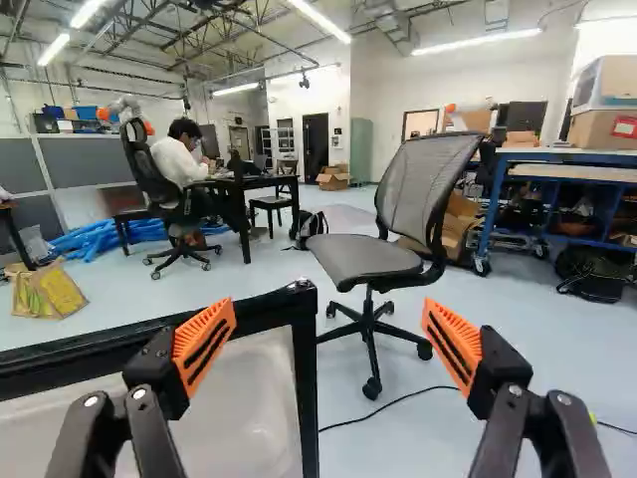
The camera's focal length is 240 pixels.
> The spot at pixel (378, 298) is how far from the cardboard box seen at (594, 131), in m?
1.661 m
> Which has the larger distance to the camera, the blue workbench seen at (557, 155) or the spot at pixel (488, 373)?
The blue workbench seen at (557, 155)
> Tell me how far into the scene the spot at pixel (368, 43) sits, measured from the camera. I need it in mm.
5770 mm
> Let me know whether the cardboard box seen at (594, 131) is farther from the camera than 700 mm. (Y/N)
Y
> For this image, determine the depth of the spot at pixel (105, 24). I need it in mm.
4166 mm
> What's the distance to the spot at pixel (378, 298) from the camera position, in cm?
167.8 cm
